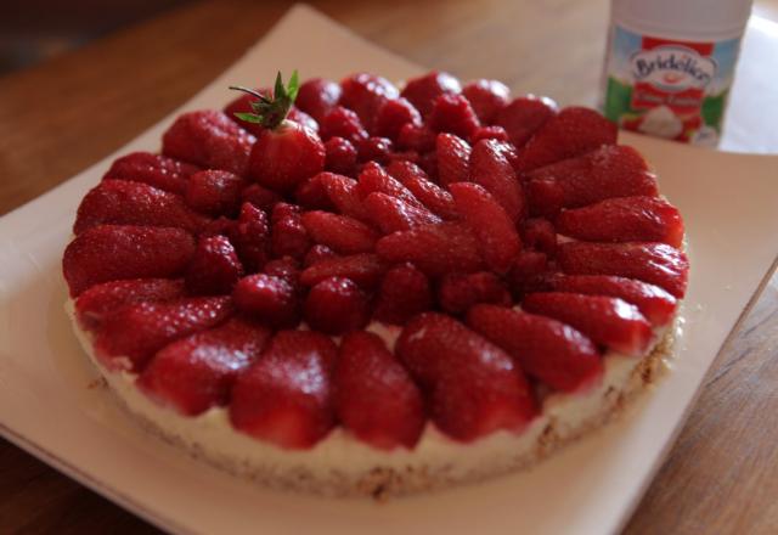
Would you mind estimating how wide the green strawberry leaves is?
[a] 92 millimeters
[b] 50 millimeters
[c] 27 millimeters
[c] 27 millimeters
Set the gripper width for the sliced strawberry at column 464, row 378: how wide is it?
[a] 33 millimeters
[b] 50 millimeters
[c] 77 millimeters
[d] 22 millimeters
[a] 33 millimeters
How much jaw opening does the whole strawberry with stem at column 281, row 140 require?
26 millimeters
what depth is the bridélice label at
[a] 1065 millimeters
[b] 664 millimeters
[b] 664 millimeters
